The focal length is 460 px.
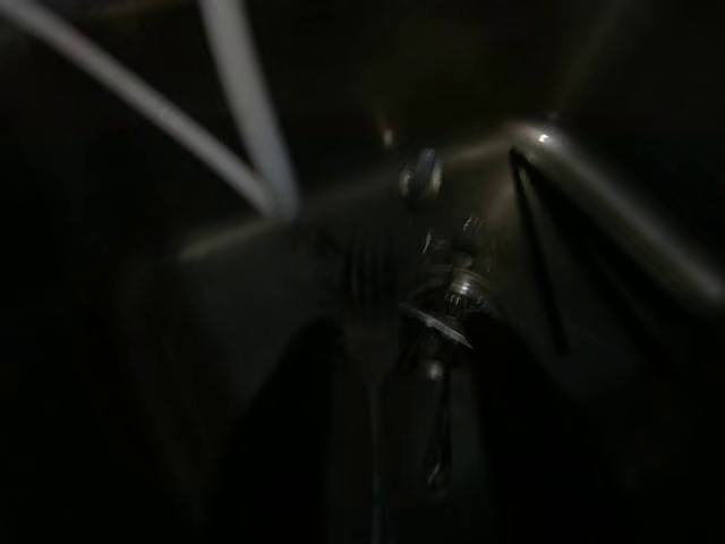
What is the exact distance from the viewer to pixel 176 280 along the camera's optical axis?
1.126 ft

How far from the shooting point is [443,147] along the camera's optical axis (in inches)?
18.16

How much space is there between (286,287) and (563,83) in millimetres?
328

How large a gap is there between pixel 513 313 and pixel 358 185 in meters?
0.18

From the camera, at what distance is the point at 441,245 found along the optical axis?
41.4 cm

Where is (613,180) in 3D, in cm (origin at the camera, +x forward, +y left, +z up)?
(44.5, -24.0, 8.6)

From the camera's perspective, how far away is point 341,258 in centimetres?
39.3

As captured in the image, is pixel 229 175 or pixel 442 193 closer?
pixel 229 175

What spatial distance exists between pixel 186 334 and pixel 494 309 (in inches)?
9.58

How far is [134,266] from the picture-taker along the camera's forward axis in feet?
1.06

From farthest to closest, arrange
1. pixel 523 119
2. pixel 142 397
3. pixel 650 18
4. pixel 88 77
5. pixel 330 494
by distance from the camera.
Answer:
pixel 523 119 → pixel 650 18 → pixel 142 397 → pixel 88 77 → pixel 330 494

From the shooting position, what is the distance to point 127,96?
0.23 metres

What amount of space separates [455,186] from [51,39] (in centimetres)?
33.7

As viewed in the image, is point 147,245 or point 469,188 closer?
point 147,245

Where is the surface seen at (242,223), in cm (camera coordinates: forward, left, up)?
(37.8, 10.2, 3.7)

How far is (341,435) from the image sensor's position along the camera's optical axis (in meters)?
0.09

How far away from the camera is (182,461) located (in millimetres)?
266

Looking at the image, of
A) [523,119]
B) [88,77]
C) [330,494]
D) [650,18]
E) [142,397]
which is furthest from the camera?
[523,119]

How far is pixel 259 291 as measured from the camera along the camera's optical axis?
14.23 inches

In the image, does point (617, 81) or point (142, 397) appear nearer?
point (142, 397)

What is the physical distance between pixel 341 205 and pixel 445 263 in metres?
0.11

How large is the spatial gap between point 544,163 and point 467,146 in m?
0.08

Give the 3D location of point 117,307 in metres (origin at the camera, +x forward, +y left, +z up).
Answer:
(0.301, 0.165, -0.026)
